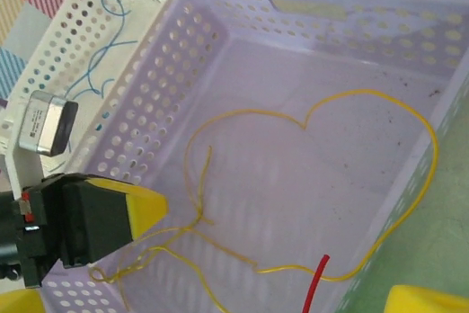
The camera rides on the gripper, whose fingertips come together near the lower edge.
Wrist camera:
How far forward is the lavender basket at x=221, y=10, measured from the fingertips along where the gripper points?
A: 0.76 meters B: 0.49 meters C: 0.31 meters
C: 0.31 meters
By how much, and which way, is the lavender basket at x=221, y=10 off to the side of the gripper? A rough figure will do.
0.01 meters right.
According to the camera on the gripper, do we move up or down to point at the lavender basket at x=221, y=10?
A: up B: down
A: up
